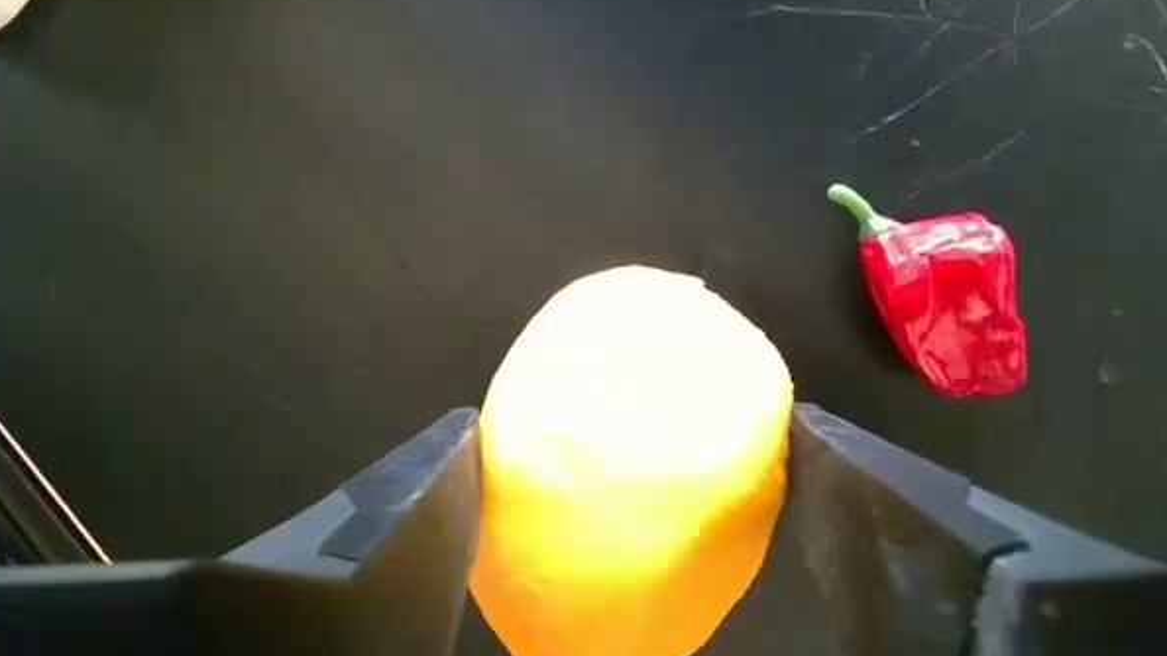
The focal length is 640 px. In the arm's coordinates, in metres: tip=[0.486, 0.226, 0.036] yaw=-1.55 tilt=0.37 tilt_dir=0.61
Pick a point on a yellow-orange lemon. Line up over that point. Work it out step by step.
Yellow-orange lemon: at (633, 460)
Where the gripper would land: (647, 432)
Offset right in the image ≈ 0.000 m
Offset up in the image ≈ 0.000 m
Image right, in the arm's axes = (cos(yaw), sin(yaw)) = (cos(-1.55), sin(-1.55)) = (0.021, -1.000)
Image up, in the arm's axes = (-sin(yaw), cos(yaw)) = (1.000, 0.021)
Move = offset right * image right + offset up * image up = 0.000 * (0.021, -1.000) + 0.000 * (1.000, 0.021) = (0.000, 0.000) m
New position = tip + move = (0.486, 0.226) + (0.000, 0.000) = (0.486, 0.226) m
Distance to move = sqrt(0.000^2 + 0.000^2) = 0.000 m
Lined up before moving (within 0.02 m)? 0.000 < 0.02, so yes
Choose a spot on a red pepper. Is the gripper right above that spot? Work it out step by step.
Red pepper: at (951, 299)
Where the gripper would land: (647, 432)
Offset right in the image ≈ 0.050 m
Offset up in the image ≈ 0.023 m
Image right, in the arm's axes = (cos(yaw), sin(yaw)) = (cos(-1.55), sin(-1.55)) = (0.021, -1.000)
Image up, in the arm's axes = (-sin(yaw), cos(yaw)) = (1.000, 0.021)
Move = offset right * image right + offset up * image up = 0.050 * (0.021, -1.000) + 0.023 * (1.000, 0.021) = (0.024, -0.050) m
New position = tip + move = (0.486, 0.226) + (0.024, -0.050) = (0.510, 0.176) m
Distance to move = sqrt(0.024^2 + (-0.050)^2) = 0.055 m
Lined up (within 0.02 m)? 0.055 >= 0.02, so no
